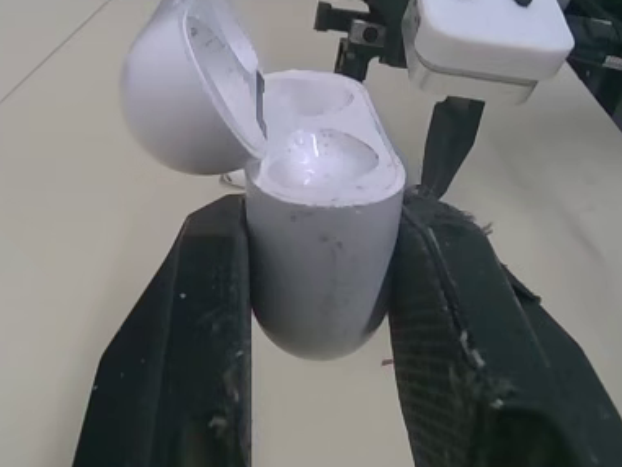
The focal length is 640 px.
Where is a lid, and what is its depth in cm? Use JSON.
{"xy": [190, 85], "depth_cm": 7.6}
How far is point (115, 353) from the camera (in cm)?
6.4
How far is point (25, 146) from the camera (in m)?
0.328
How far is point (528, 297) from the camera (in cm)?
6.8
